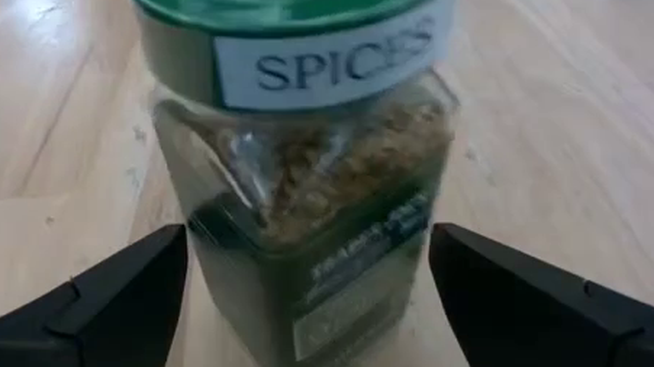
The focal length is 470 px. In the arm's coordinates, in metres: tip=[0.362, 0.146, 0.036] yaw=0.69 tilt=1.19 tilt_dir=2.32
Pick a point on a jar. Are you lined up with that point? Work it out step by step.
Jar: pixel (295, 158)
Where the gripper would land if lowered vertically: (318, 324)
Gap right in the image ≈ 0.001 m
Gap up in the image ≈ -0.018 m (measured in the arm's xy plane; from this camera angle, the point appears above the landing spot)
Image right, in the arm's axes = (cos(yaw), sin(yaw)) = (cos(0.69), sin(0.69)) = (0.771, 0.637)
Image up, in the arm's axes = (-sin(yaw), cos(yaw)) = (-0.637, 0.771)
Move = gap right · image right + gap up · image up = 0.001 · (0.771, 0.637) + (-0.018) · (-0.637, 0.771) = (0.012, -0.013) m
New position = tip + move = (0.362, 0.146) + (0.012, -0.013) = (0.374, 0.133) m
Distance to move = √(0.012² + (-0.013)²) = 0.018 m
Lined up (within 0.02 m)? 0.018 < 0.02, so yes
